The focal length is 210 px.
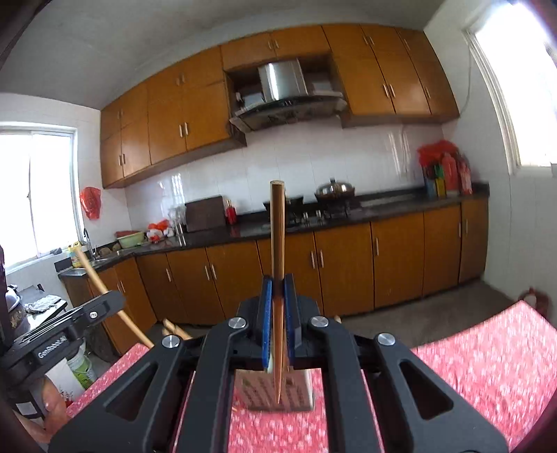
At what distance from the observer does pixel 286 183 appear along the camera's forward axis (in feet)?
6.16

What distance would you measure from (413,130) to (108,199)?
3282mm

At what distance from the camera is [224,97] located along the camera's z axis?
1.45 metres

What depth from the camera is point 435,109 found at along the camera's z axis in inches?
48.82

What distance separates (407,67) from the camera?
1.20 metres

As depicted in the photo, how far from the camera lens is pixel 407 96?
126.3cm

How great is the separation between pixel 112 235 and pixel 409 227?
9.128ft

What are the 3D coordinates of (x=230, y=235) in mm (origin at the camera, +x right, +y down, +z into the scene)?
(-341, 63, 1521)

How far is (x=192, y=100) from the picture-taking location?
4.848ft

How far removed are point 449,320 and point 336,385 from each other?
5.339 ft

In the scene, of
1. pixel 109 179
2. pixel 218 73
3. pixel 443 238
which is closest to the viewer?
pixel 443 238

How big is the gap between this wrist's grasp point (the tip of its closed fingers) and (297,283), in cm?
135.1

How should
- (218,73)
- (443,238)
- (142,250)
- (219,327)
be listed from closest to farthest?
(219,327)
(443,238)
(218,73)
(142,250)

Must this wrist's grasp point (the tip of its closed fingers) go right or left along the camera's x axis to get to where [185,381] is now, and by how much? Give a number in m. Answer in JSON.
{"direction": "left", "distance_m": 0.035}

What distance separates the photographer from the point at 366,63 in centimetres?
125.3

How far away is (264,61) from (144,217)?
2.04 metres

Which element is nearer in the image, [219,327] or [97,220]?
[219,327]

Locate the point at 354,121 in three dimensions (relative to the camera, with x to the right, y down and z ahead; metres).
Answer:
(0.614, -0.845, 1.502)

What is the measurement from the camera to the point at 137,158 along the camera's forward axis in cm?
163.5

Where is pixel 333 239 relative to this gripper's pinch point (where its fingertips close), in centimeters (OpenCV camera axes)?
(35.0, 4.8, 120.9)

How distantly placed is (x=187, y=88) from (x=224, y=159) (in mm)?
767

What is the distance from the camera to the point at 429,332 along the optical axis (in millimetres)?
1005

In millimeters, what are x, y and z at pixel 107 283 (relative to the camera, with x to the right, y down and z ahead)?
(-1298, 435, 1210)

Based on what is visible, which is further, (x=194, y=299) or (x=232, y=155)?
(x=232, y=155)

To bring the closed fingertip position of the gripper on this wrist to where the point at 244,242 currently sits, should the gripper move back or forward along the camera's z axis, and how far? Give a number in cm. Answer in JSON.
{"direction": "forward", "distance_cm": 128.2}

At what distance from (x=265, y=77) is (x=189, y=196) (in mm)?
1335

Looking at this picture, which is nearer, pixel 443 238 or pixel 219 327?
pixel 219 327
